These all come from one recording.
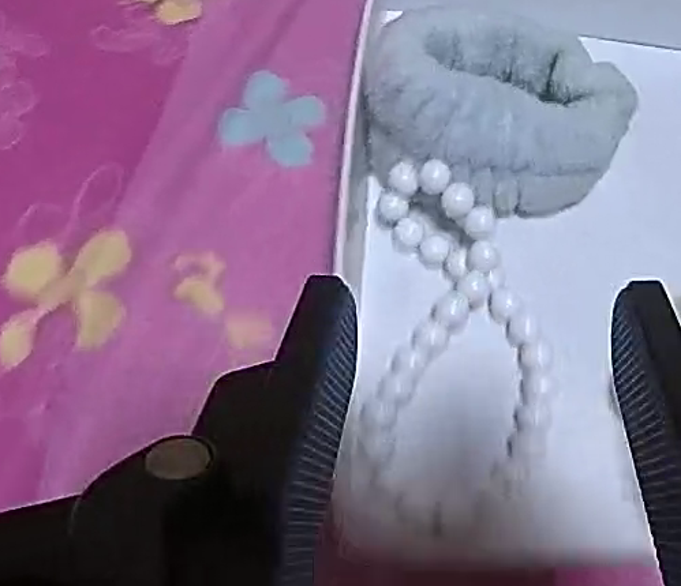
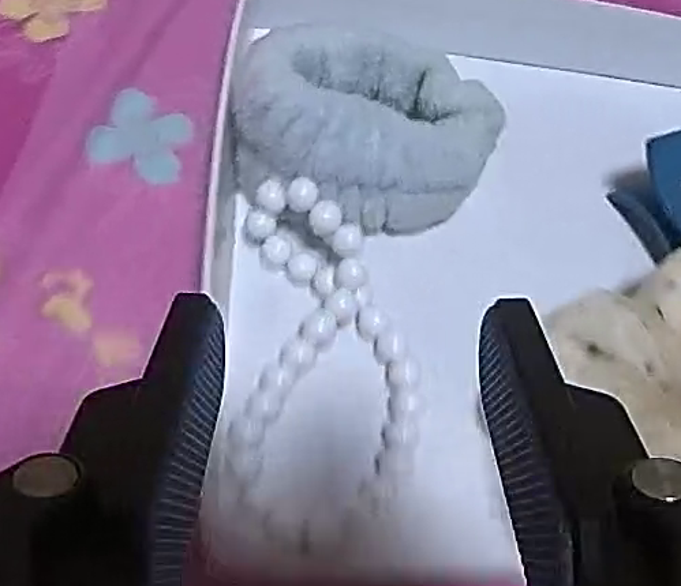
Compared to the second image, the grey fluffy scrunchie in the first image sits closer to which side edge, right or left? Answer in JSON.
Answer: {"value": "right"}
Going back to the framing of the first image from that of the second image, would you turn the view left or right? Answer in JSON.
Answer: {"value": "left"}
